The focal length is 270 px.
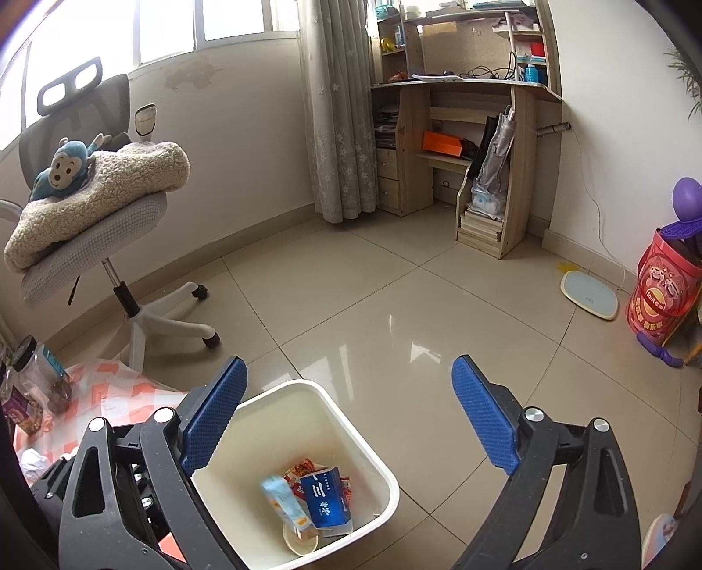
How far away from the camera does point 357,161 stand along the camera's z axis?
1.208m

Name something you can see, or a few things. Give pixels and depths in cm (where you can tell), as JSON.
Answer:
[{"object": "scale", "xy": [589, 293]}, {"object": "wooden desk", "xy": [524, 168], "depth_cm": 83.8}, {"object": "red drum", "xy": [667, 289]}, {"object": "light blue carton", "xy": [285, 501], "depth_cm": 29.2}]

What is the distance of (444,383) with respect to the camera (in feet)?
2.000

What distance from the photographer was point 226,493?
28.3 centimetres

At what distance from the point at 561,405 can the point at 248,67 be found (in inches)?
68.76

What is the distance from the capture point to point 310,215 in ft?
4.863

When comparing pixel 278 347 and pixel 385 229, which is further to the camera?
pixel 385 229

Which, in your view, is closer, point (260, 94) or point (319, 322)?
point (319, 322)

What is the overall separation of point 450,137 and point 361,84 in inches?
19.56

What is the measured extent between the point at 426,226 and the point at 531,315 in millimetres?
722

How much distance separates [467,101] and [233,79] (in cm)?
113.9

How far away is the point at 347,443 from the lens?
324 mm

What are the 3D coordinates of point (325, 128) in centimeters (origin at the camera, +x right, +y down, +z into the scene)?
(-11.3, -69.2, 103.9)

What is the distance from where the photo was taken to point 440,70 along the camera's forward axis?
109.9cm

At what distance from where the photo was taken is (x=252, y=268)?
1138mm

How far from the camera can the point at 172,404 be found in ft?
1.139

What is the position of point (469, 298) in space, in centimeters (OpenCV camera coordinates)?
(39.6, 3.9, 84.4)

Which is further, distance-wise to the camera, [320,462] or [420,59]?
[420,59]
